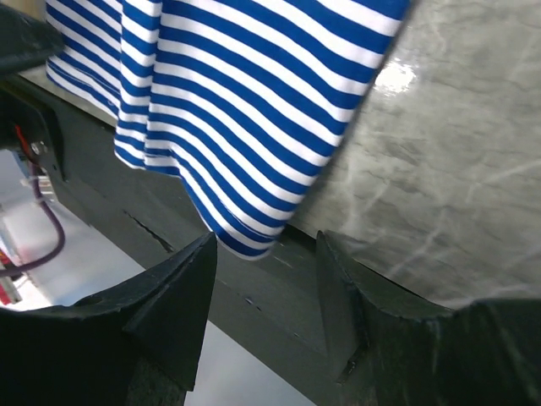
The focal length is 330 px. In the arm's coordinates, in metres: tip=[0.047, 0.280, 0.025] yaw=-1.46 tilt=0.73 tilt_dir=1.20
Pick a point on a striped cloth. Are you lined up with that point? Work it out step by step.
Striped cloth: pixel (233, 96)
Going straight down, the gripper lands at: (265, 242)
Gap right in the picture: about -0.019 m
Gap up in the picture: about 0.061 m
Picture right, in the arm's axes = (cos(yaw), sin(yaw)) = (cos(-1.46), sin(-1.46)) = (0.111, -0.994)
Picture up, in the arm's axes = (-sin(yaw), cos(yaw)) = (0.994, 0.111)
Move = gap right * picture right + gap up * picture up = -0.019 * (0.111, -0.994) + 0.061 * (0.994, 0.111) = (0.059, 0.026) m
Goal = tip + move = (0.047, 0.280) + (0.059, 0.026) = (0.106, 0.306) m
Distance to move = sqrt(0.059^2 + 0.026^2) = 0.064 m
Lined up (within 0.02 m)? 0.064 >= 0.02, so no
